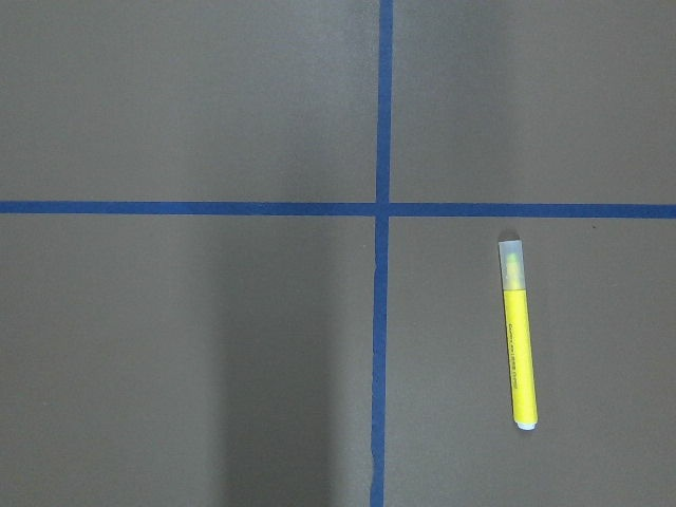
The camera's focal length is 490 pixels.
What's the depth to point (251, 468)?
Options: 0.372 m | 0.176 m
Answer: 0.372 m
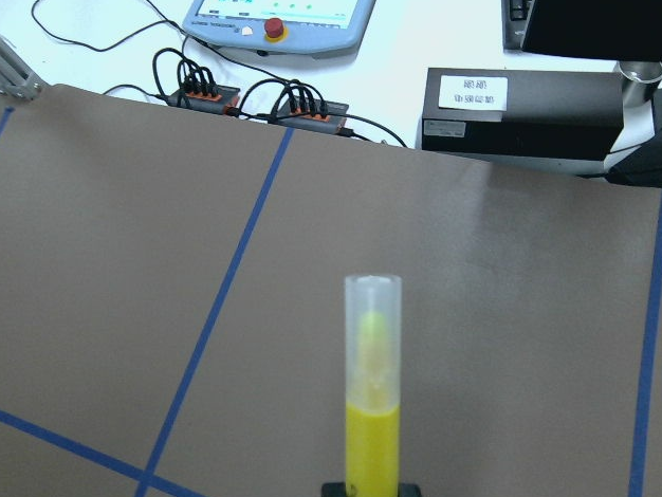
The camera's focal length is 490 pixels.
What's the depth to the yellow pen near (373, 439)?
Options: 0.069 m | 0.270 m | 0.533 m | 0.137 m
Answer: 0.137 m
